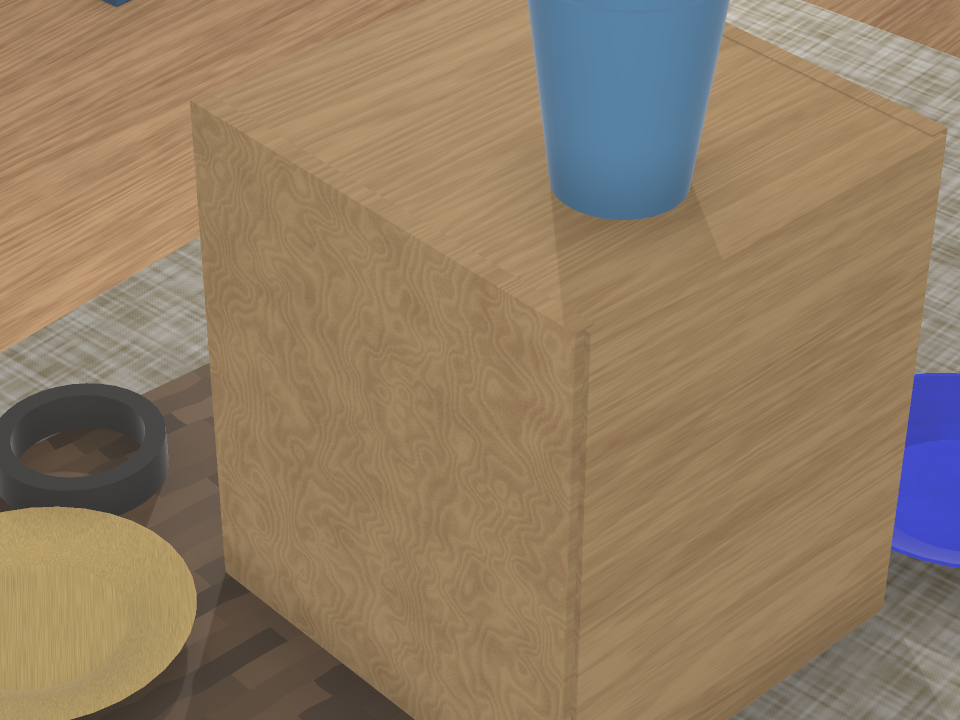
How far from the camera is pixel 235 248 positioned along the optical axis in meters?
1.186

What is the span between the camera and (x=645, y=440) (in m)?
1.075

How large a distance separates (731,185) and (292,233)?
20.5 centimetres

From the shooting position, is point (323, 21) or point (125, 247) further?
point (323, 21)

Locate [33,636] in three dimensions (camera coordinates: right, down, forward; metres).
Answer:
(-0.234, 0.145, 1.287)

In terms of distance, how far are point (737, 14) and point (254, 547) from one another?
0.733 meters

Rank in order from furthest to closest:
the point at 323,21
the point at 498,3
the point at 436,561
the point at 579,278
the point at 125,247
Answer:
the point at 323,21 > the point at 125,247 > the point at 498,3 > the point at 436,561 > the point at 579,278

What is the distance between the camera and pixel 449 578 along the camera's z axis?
1162 millimetres

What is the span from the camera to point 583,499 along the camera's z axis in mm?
1063

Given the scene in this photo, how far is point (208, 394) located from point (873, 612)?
1.376 feet

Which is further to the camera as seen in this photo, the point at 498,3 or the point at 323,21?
the point at 323,21

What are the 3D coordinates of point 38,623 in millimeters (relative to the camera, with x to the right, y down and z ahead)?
(-233, 139, 1295)

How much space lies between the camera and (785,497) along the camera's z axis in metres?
1.185

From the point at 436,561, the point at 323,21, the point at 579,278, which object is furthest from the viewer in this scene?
the point at 323,21

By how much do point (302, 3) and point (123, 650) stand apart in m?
2.038

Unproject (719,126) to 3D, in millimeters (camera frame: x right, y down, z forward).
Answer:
(112, -109, 1145)

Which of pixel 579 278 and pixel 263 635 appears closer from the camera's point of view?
pixel 579 278

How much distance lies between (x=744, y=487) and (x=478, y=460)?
13.6cm

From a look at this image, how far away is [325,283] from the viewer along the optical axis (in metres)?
1.138

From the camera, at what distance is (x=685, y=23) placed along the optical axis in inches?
39.93

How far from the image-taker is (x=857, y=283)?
3.748 feet

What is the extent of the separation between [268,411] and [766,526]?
254mm

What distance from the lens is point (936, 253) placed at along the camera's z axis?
1.592 m
